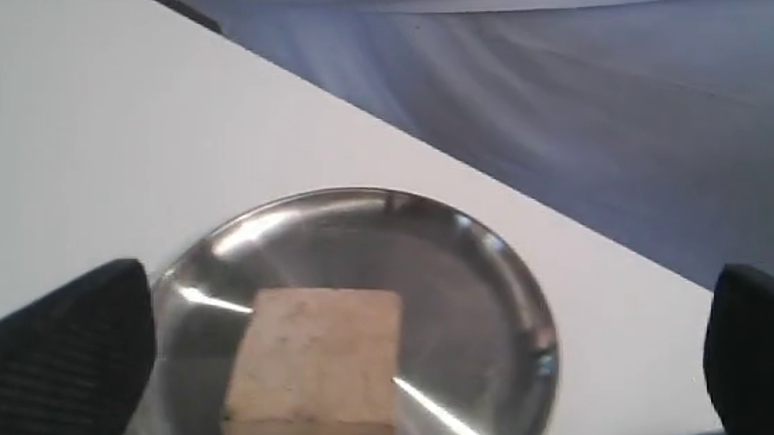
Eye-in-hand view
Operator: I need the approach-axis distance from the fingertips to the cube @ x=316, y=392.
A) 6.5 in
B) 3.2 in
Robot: A
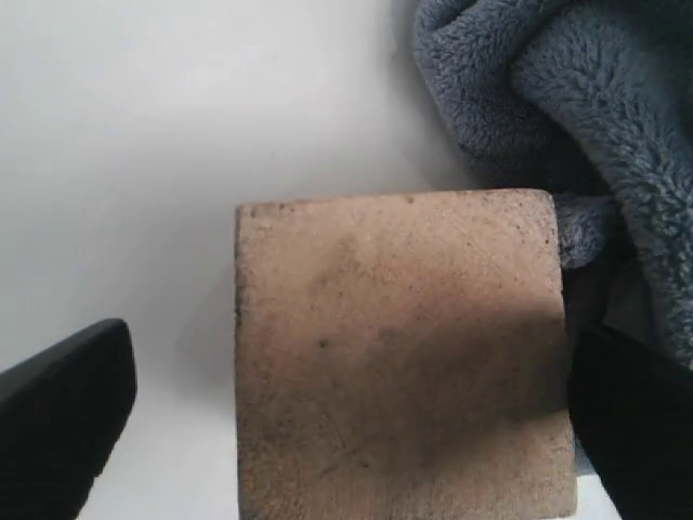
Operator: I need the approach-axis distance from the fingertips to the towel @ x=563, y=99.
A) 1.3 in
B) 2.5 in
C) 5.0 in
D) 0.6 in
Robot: B
